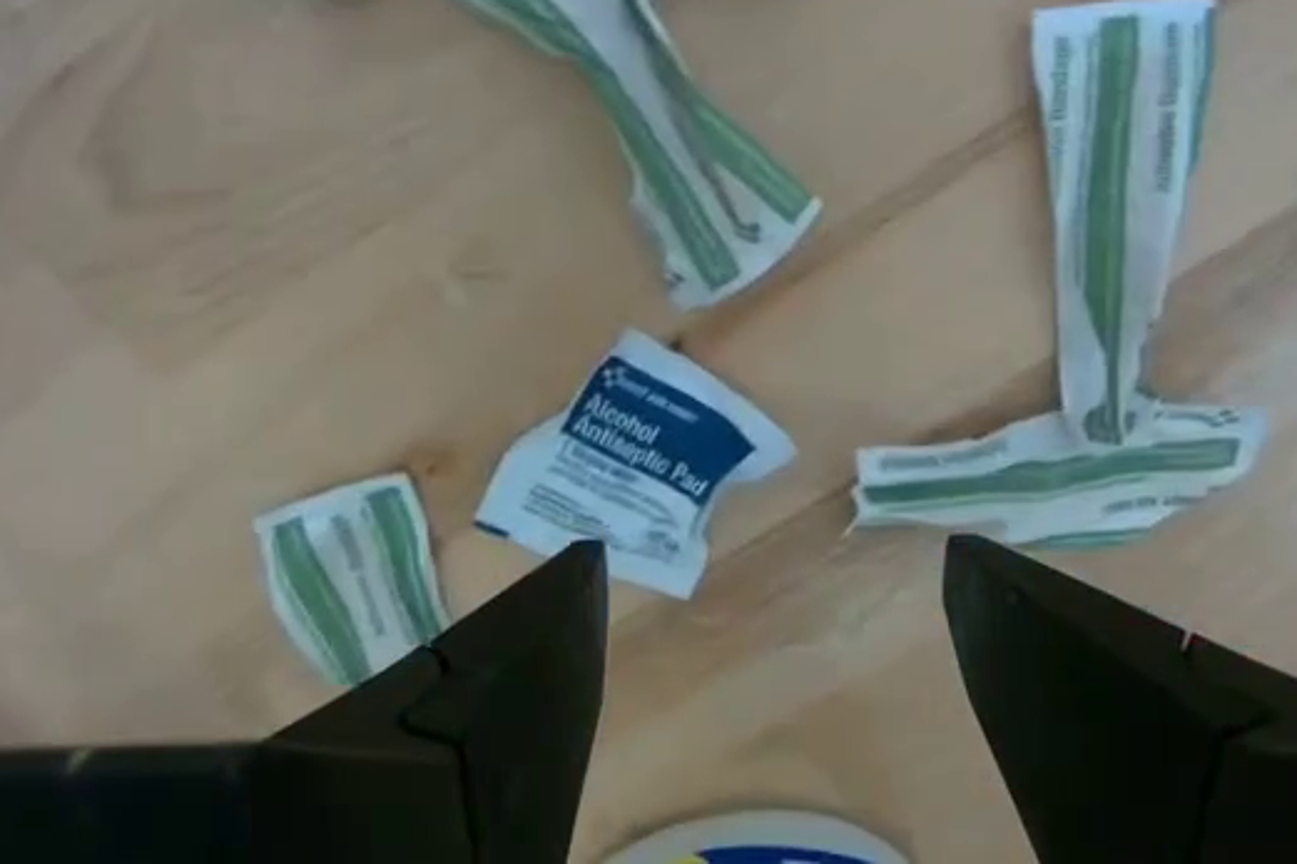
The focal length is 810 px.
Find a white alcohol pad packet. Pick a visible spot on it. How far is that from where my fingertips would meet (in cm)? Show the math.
Where the fingertips would meet: pixel (770, 564), depth ≈ 11.0 cm
White alcohol pad packet: pixel (636, 461), depth ≈ 16.2 cm
Ahead = object depth - fingertip depth = 16.2 - 11.0 = 5.2 cm
Right of the fingertips ≈ -2.2 cm
Down from the fingertips ≈ -1.1 cm
Distance = sqrt(ahead^2 + right^2 + down^2) = sqrt(5.2^2 + (-2.2)^2 + (-1.1)^2) = 5.8 cm
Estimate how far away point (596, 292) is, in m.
0.150
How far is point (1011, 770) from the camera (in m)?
0.088
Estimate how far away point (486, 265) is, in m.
0.147
